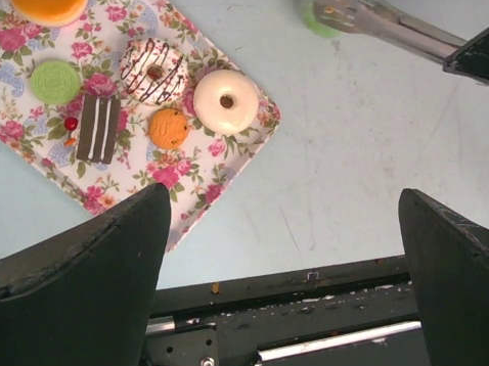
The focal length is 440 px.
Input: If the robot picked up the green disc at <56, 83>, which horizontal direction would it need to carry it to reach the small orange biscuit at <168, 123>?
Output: right
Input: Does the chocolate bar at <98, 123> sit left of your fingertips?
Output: yes
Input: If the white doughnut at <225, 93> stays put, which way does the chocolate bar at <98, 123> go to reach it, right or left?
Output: right
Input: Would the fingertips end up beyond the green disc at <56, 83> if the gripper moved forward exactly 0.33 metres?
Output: yes
